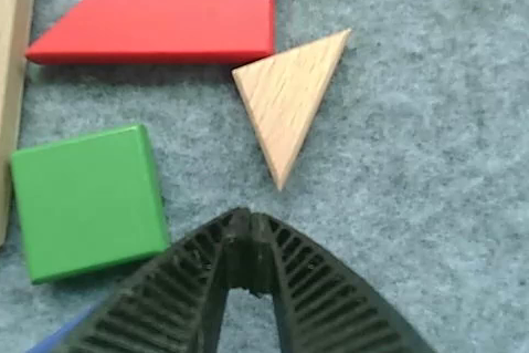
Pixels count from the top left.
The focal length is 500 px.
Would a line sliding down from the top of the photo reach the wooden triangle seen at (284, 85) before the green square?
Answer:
yes
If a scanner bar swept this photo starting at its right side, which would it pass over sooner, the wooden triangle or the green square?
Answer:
the wooden triangle
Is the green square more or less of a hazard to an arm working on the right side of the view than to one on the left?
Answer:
less
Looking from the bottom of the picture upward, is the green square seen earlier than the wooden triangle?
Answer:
yes
